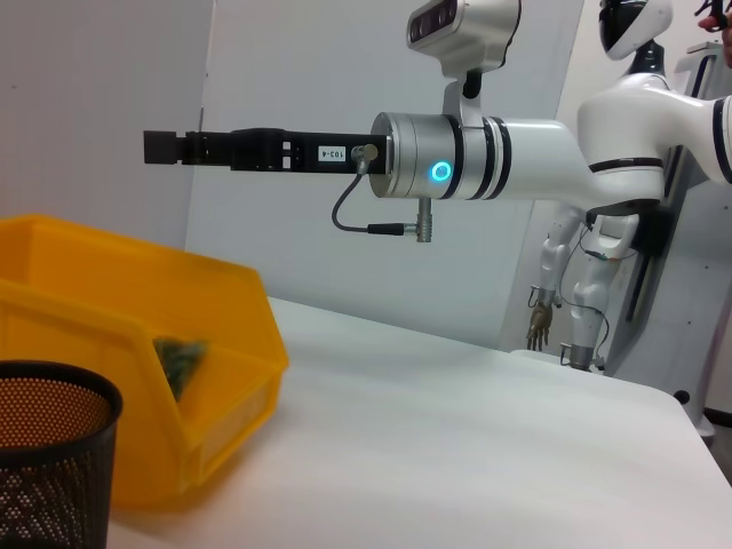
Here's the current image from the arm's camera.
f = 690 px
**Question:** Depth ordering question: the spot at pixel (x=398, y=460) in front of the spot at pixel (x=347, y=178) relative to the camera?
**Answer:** Yes

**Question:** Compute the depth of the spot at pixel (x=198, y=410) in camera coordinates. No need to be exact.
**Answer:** About 0.50 m.

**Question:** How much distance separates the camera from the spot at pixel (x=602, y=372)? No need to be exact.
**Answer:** About 2.12 m from the camera.

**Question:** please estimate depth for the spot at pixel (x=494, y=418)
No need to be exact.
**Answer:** I'd say 0.62 m.

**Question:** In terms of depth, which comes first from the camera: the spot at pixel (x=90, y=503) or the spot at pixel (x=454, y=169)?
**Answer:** The spot at pixel (x=90, y=503), it seems.

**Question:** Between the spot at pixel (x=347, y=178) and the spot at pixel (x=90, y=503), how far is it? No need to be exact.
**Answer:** Close to 0.58 m.

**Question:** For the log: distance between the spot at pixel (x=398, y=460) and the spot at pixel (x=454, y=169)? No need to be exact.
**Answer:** Estimated: 0.22 m.

